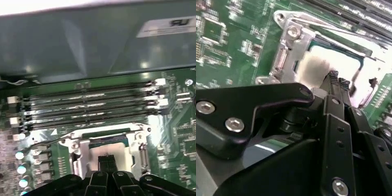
(1) If I'm looking through this camera, how far away is the cpu cover located at (288, 47)? In mm, please. A rough figure will do. Number only.
Solution: 157
(2) Relative to the camera, is point (211, 137) farther off than point (362, 5)? (yes/no)
Solution: No
(3) By how much does the camera's distance to point (305, 64) exceed its distance to point (272, 92)? In mm, please. A rough figure will do. Number only.
Solution: 59
(4) how about point (301, 73), is it farther than 100 mm from the camera
(yes/no)
Solution: Yes
(5) Check whether the distance from the camera to point (267, 16) exceeds 100 mm. (yes/no)
Solution: Yes
(6) Estimate depth: point (229, 32). In mm, please. A rough figure will do. Number only.
Solution: 163
